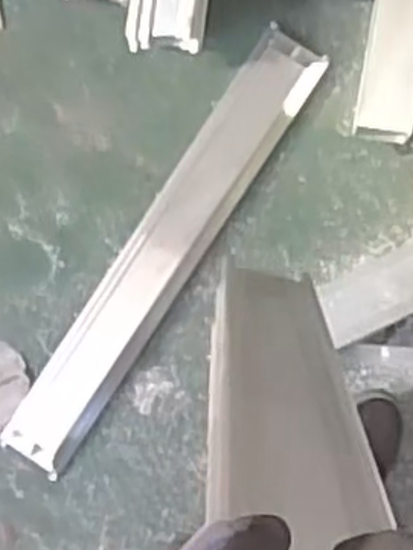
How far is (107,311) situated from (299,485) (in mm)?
850

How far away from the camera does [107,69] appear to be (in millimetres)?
1363

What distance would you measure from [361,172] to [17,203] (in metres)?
0.484

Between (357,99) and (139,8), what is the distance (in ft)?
1.055

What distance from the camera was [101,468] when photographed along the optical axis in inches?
52.95

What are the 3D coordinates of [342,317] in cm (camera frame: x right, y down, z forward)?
(17.2, 5.5, 124.0)

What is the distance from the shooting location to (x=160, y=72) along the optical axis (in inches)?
53.44

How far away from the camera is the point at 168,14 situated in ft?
4.067

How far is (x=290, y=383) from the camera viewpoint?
683 millimetres

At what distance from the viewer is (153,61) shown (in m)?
1.361

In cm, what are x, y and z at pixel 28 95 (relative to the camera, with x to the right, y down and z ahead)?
(-25.3, -25.5, 138.6)

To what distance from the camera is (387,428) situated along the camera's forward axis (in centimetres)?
129.2

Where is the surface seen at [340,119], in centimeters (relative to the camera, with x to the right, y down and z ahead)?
(18.4, -21.4, 136.0)

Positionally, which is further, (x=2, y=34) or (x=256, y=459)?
(x=2, y=34)

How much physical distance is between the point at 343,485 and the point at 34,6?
103.9 centimetres

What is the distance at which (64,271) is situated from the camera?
136.0cm

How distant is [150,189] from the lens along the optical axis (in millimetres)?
1360

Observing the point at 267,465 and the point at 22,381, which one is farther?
the point at 22,381

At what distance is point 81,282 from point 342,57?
47.7cm

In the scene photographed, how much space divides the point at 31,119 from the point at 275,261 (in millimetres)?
399
